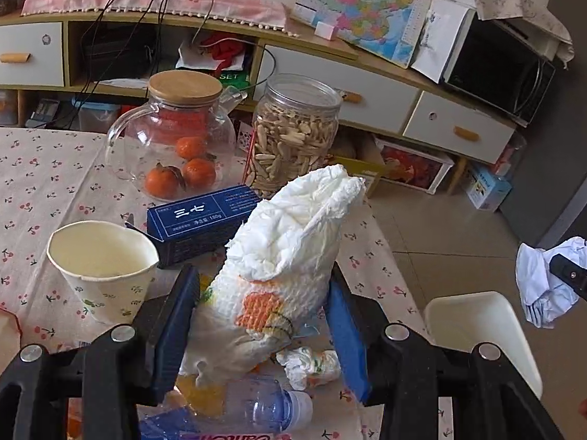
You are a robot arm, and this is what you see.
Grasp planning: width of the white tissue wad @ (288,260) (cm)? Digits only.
3.8

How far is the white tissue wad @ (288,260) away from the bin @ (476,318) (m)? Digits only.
0.552

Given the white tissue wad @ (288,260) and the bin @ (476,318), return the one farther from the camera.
bin

